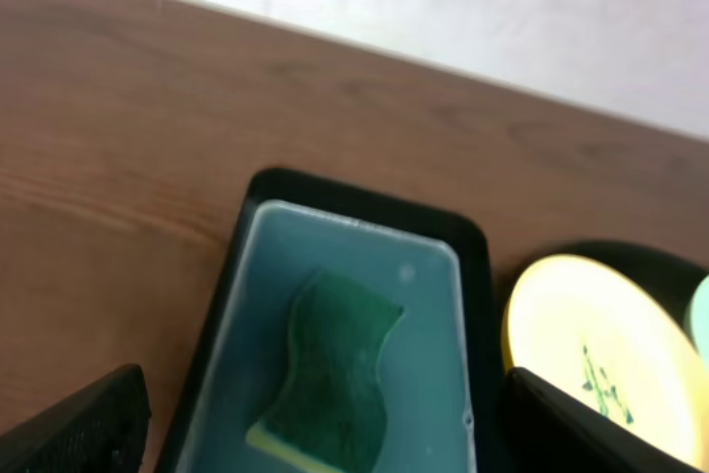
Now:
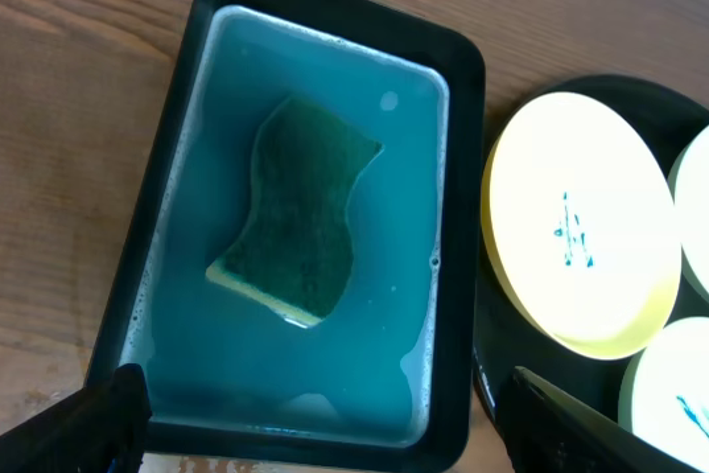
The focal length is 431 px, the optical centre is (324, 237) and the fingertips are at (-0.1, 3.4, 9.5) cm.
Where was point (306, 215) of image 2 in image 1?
[340, 375]
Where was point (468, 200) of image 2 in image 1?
[489, 354]
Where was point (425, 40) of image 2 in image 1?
[432, 220]
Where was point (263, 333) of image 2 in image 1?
out of view
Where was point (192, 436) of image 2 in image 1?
out of view
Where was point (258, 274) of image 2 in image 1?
[297, 433]
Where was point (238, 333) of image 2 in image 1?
out of view
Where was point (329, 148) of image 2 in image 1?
[357, 313]
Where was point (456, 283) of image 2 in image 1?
[492, 442]
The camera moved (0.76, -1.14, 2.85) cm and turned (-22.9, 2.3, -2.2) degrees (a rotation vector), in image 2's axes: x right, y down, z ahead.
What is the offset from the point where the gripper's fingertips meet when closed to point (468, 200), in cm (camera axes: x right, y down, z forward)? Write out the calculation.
In image 1: (489, 354)
Lens distortion: small, but the shift is too small to rely on once the turn is undone
Depth by eye ≈ 27.1 cm
Right of the camera = (x − centre x) × depth / focal length = (468 − 324) × 27.1 / 431 = 9.1 cm
Down from the camera = (y − centre y) × depth / focal length = (200 − 237) × 27.1 / 431 = -2.3 cm
Offset = (right, down, depth) − fingertips = (9.1, -2.3, 27.1) − (-0.1, 3.4, 9.5) = (9.2, -5.7, 17.6) cm
Would the fingertips close on that exact spot? no
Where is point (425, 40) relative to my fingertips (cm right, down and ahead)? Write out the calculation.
In image 1: (432, 220)
Lens distortion: small
Corrected for the turn = (432, 220) rotated by (22.9, -2.3, 2.2) degrees = (428, 40)
Disparity in x = 428 − 425 = 3 px, too small to triangulate
Depth by eye ≈ 28.8 cm
Right of the camera = (x − centre x) × depth / focal length = (425 − 324) × 28.8 / 431 = 6.7 cm
Down from the camera = (y − centre y) × depth / focal length = (40 − 237) × 28.8 / 431 = -13.2 cm
Offset = (right, down, depth) − fingertips = (6.7, -13.2, 28.8) − (-0.1, 3.4, 9.5) = (6.8, -16.6, 19.3) cm
Would the fingertips close on that exact spot? no
